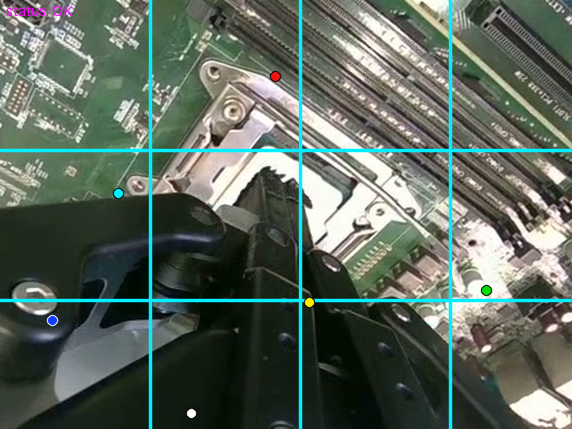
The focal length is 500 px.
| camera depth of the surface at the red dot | 175 mm |
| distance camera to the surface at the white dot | 67 mm |
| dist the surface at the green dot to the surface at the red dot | 133 mm |
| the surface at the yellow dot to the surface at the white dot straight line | 36 mm |
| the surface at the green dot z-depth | 227 mm |
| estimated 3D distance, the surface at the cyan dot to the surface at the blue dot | 142 mm |
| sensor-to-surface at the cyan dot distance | 200 mm |
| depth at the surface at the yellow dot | 97 mm |
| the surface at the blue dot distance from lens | 65 mm |
